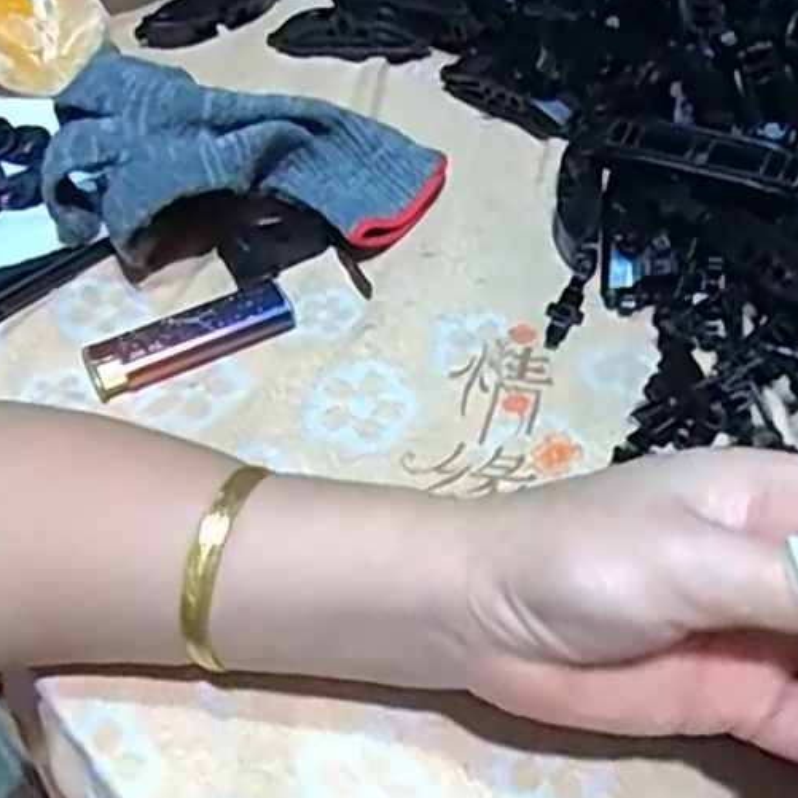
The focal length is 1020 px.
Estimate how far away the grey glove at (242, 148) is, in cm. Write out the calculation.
Edges: (56, 99), (440, 192)
True size ≈ 16.4 cm
Size in pixels = √((440 − 56)² + (192 − 99)²) = 395 px
Distance = focal length × true size ÷ size in pixels = 1020 × 16.4 ÷ 395 = 42.3 cm
